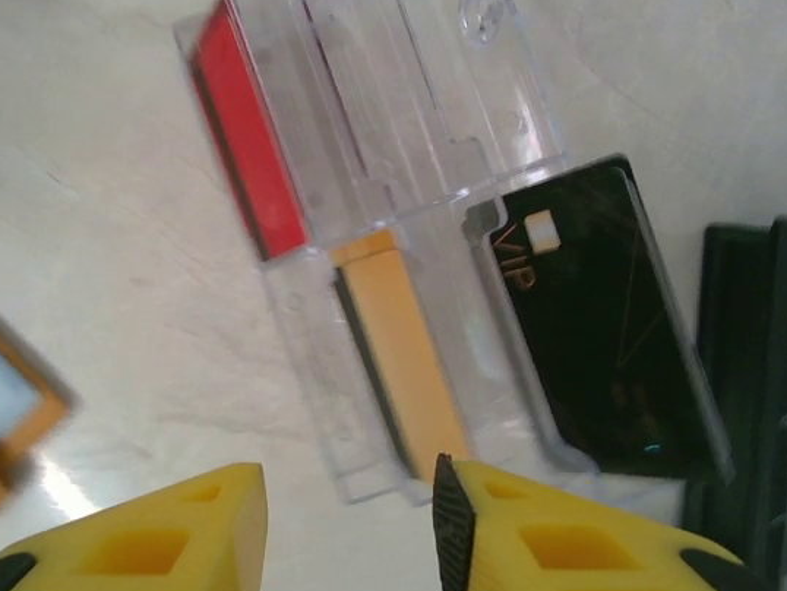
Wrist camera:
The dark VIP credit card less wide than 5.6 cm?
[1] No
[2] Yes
[2] Yes
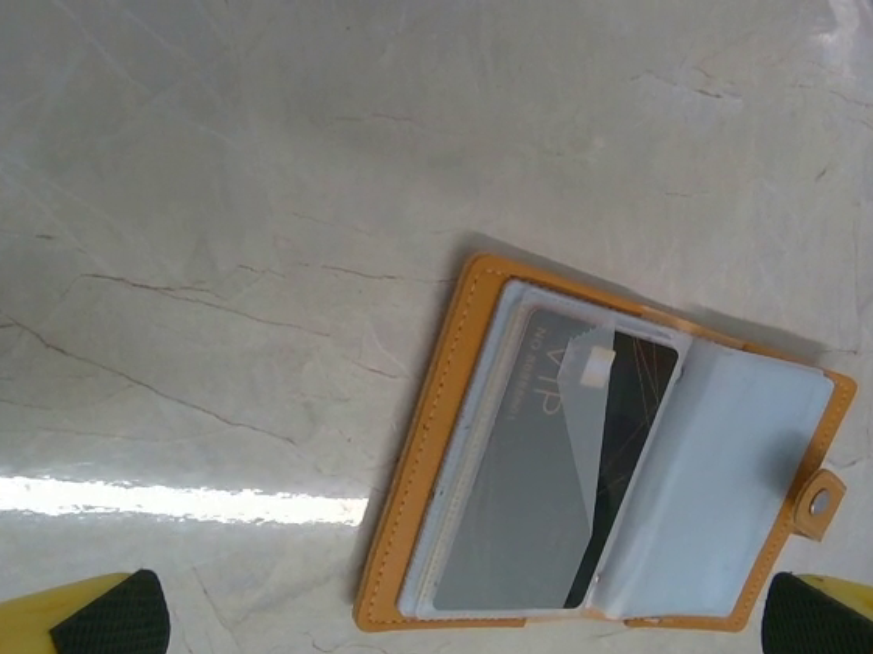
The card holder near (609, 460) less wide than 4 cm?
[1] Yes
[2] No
[2] No
